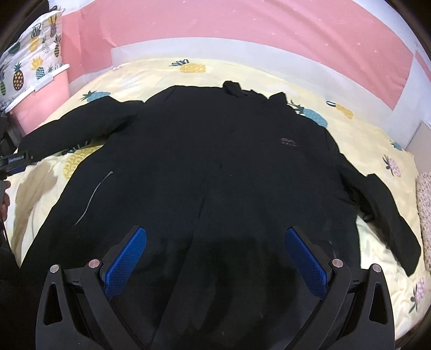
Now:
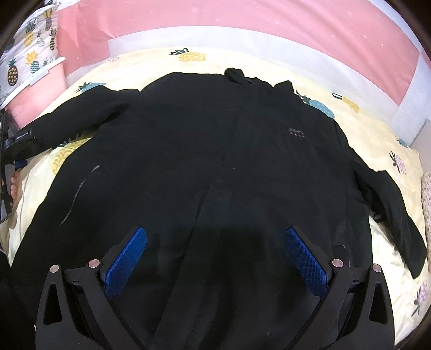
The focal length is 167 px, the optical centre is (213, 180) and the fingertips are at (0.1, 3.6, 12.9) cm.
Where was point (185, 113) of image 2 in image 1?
[187, 126]
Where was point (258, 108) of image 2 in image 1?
[253, 121]
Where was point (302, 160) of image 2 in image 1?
[292, 167]
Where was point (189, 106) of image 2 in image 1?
[191, 119]
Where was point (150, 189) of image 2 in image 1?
[157, 193]
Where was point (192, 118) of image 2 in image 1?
[193, 131]
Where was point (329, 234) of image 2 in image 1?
[316, 233]
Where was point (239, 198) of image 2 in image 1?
[234, 202]
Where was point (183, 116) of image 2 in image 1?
[185, 128]
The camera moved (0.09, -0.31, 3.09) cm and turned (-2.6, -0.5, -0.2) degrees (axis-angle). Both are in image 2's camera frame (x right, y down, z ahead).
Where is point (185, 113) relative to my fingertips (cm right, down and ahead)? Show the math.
Match in image 1: (187, 126)
Lens distortion: small
Corrected for the turn = (187, 126) rotated by (2.6, 0.5, 0.2) degrees = (188, 117)
Parallax in y = 117 − 113 = 4 px, too small to triangulate
Depth by eye ≈ 24.3 cm
Right of the camera ≈ -4.5 cm
Down from the camera ≈ -10.5 cm
Offset = (right, down, depth) − fingertips = (-4.5, -10.5, 24.3) − (0.1, 3.6, 12.9) = (-4.6, -14.1, 11.4) cm
Would the fingertips close on that exact spot? no
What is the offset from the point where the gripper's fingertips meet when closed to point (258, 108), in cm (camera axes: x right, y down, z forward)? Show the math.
Match in image 1: (253, 121)
Lens distortion: small
Corrected for the turn = (253, 121) rotated by (2.6, 0.5, 0.2) degrees = (255, 112)
Parallax in y = 112 − 108 = 4 px, too small to triangulate
Depth by eye ≈ 28.4 cm
Right of the camera ≈ 8.3 cm
Down from the camera ≈ -13.5 cm
Offset = (right, down, depth) − fingertips = (8.3, -13.5, 28.4) − (0.1, 3.6, 12.9) = (8.2, -17.1, 15.5) cm
Would the fingertips close on that exact spot? no
